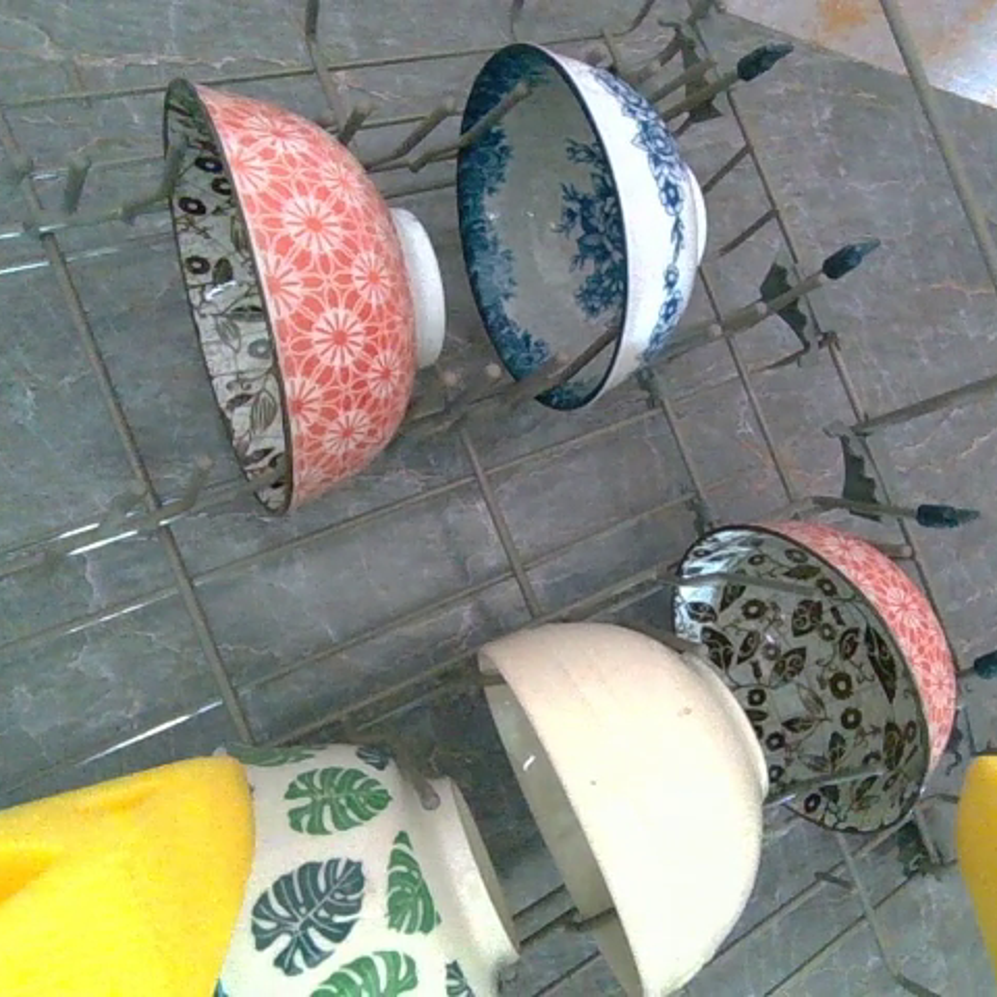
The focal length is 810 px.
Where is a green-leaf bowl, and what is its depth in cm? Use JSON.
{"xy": [347, 894], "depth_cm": 18.9}
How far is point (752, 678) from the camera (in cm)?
34.2
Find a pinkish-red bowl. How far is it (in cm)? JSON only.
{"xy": [316, 291], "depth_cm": 18.6}
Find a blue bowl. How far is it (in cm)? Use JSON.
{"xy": [576, 219], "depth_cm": 31.6}
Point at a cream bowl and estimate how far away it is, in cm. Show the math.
Pixel: (628, 779)
Edge pixels: (573, 623), (722, 941)
Span in pixels = √((722 − 573)² + (941 − 623)²) = 351 px
Real span ≈ 9.7 cm
Depth = focal length × real span ÷ span in pixels = 810 × 9.7 ÷ 351 = 22.4 cm
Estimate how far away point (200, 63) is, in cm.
33.4
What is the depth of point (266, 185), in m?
0.182
